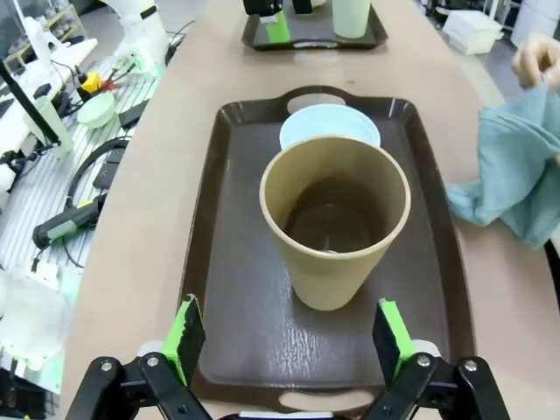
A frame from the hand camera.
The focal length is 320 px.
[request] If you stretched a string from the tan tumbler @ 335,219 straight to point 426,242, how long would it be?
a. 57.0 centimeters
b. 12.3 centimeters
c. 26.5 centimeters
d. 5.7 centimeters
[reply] b
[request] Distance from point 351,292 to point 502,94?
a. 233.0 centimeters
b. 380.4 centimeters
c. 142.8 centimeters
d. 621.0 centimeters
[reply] a
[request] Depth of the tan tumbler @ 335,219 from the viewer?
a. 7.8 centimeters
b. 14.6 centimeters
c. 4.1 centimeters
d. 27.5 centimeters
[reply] d
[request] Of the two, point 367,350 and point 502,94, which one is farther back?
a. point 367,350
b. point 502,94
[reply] b
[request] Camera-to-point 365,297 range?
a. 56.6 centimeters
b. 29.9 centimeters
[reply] b
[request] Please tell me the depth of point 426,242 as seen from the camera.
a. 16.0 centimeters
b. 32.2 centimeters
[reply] b
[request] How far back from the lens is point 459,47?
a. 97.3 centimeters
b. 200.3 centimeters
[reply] b
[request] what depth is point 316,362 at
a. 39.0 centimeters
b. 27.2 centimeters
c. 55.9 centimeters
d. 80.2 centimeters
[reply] b
